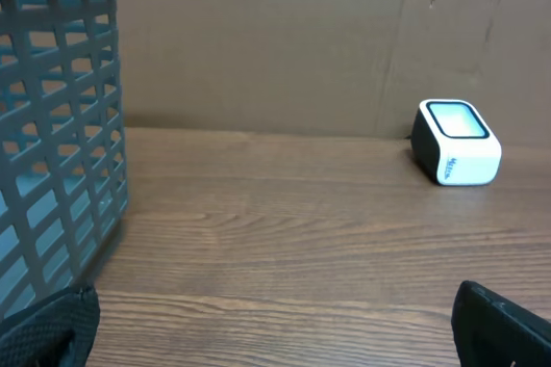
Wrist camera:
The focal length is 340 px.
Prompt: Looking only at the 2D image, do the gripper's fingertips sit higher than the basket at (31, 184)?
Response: no

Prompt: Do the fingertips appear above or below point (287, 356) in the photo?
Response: above

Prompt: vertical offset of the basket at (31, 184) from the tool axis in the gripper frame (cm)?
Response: down by 2.0 centimeters

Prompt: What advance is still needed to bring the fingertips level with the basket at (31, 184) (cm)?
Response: 11.3 centimeters

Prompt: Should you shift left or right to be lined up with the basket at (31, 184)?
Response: left

